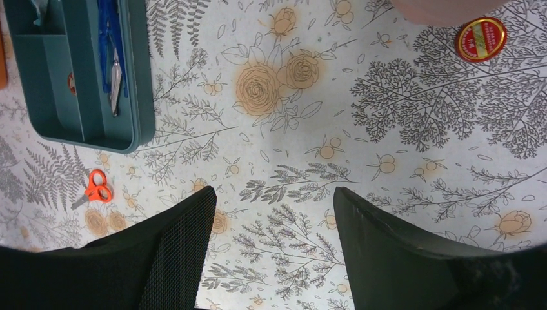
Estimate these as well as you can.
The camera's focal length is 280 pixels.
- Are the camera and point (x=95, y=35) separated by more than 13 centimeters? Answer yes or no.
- yes
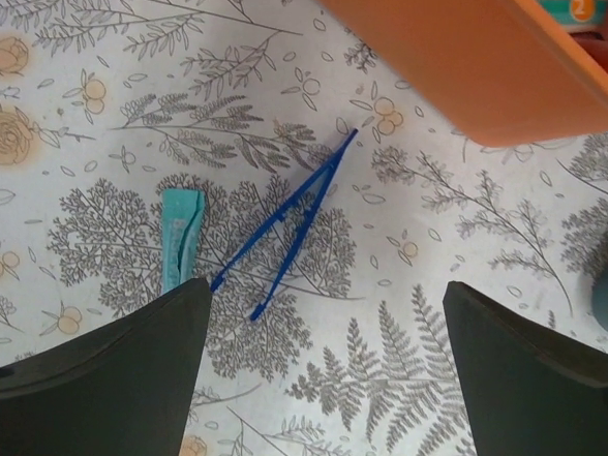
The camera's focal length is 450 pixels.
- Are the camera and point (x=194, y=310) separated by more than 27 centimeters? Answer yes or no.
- no
